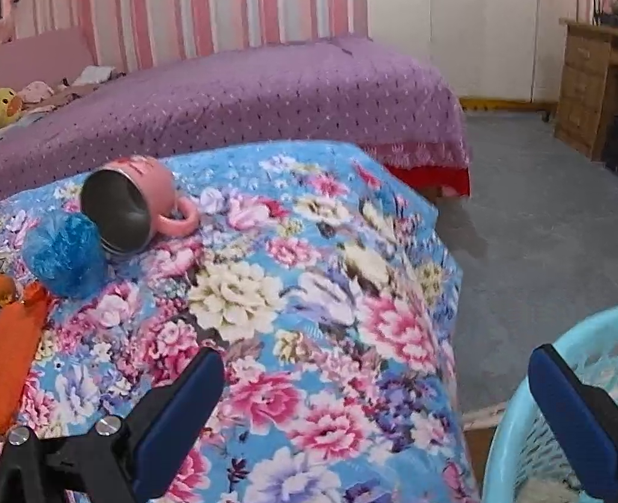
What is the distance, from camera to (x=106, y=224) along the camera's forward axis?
30.0 cm

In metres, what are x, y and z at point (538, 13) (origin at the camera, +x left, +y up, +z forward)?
(-1.497, 1.649, 1.785)

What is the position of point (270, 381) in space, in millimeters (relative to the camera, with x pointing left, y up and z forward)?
(21, -65, 180)

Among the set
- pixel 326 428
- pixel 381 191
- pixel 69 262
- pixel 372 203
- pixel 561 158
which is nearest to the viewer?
pixel 326 428

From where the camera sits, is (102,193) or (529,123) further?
(529,123)

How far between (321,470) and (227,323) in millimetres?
105

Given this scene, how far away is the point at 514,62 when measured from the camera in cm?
201.0

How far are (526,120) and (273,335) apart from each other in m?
2.52

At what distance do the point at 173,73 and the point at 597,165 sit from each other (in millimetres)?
2146

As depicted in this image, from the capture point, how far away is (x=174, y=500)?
0.13 meters

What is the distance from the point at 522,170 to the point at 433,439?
1.65 m

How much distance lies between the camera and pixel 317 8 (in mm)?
2372

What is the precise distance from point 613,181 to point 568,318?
107.8cm

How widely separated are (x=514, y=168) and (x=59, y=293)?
171.5 centimetres

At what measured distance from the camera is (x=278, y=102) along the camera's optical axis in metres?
0.89

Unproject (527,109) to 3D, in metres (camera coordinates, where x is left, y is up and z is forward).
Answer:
(-1.534, 1.026, 2.185)

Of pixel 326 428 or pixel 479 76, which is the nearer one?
pixel 326 428

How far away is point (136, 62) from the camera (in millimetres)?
2525

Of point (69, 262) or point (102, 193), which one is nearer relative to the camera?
point (69, 262)

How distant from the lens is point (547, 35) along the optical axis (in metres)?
1.86

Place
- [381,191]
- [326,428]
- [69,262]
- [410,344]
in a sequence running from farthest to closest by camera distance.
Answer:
[381,191], [69,262], [410,344], [326,428]

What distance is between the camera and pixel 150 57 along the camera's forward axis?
98.94 inches

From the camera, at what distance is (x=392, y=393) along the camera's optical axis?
0.16 m
